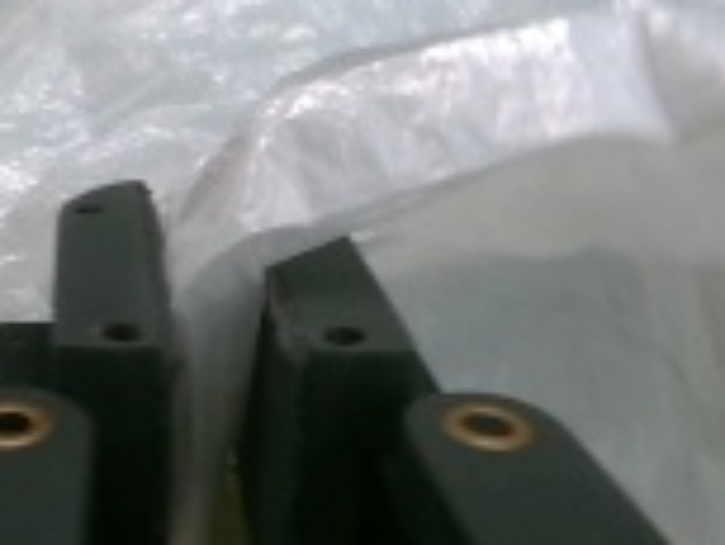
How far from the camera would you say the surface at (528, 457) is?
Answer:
7.5 centimetres
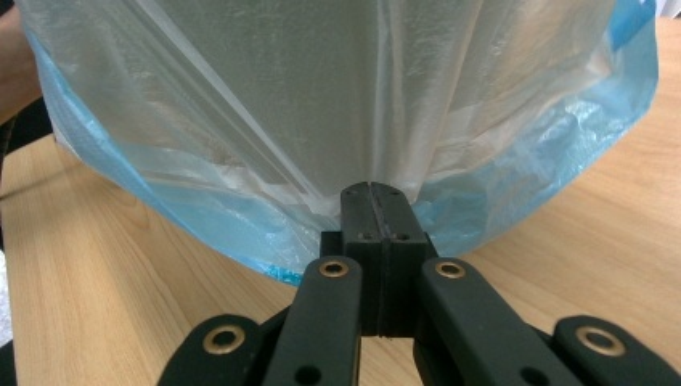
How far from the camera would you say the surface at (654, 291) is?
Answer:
16.4 centimetres
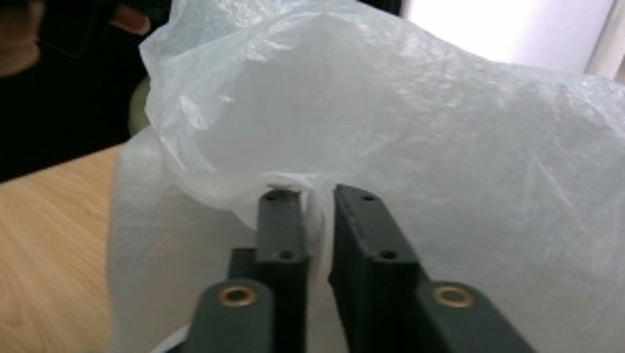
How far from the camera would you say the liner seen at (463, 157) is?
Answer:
11.9 centimetres
